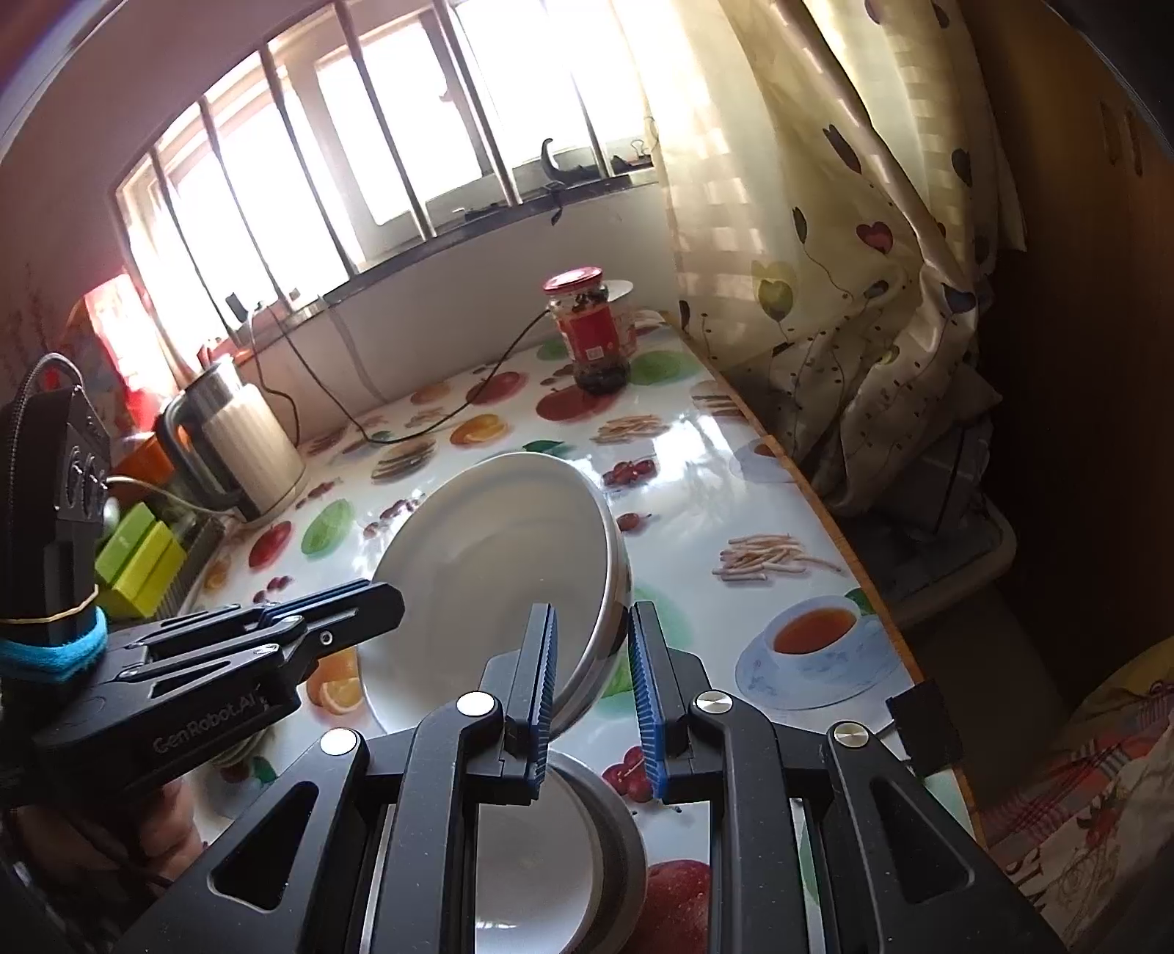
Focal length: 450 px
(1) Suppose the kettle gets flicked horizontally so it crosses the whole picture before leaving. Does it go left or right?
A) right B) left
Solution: A
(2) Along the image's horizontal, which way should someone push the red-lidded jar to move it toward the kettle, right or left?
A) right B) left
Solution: B
